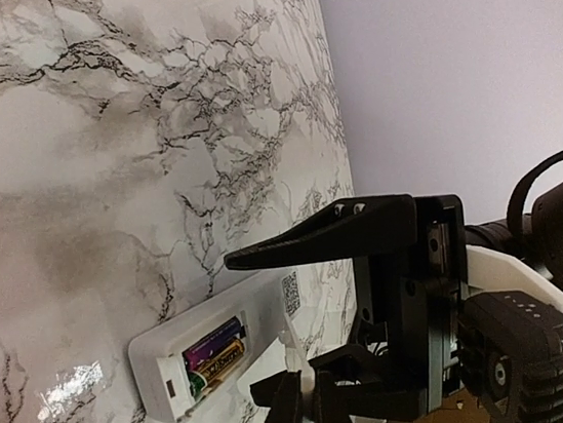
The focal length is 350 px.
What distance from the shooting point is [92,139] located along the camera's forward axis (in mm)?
112

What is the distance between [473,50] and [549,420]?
779mm

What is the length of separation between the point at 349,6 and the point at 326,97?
311 mm

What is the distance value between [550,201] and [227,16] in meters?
0.244

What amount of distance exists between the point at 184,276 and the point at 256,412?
0.108 m

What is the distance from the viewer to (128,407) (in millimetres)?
106

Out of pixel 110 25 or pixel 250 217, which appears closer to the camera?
pixel 110 25

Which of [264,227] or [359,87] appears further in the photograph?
[359,87]

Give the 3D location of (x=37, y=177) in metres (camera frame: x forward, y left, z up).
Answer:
(0.089, 0.075, 0.010)

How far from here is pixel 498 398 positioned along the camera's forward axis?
84 mm

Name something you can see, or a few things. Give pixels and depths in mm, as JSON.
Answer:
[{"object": "dark purplish battery", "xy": [211, 342], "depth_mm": 133}, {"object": "golden battery", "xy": [219, 360], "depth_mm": 135}, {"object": "white remote control", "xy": [165, 369], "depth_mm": 107}]

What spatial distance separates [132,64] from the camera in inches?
5.26

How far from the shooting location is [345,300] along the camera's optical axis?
491 mm

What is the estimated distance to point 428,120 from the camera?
682mm

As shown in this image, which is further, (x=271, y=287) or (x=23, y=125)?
(x=271, y=287)

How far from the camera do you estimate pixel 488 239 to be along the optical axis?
0.538ft

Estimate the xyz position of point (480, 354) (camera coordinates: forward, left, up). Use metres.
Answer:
(0.102, -0.070, -0.052)

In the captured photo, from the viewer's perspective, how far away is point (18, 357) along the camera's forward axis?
72mm
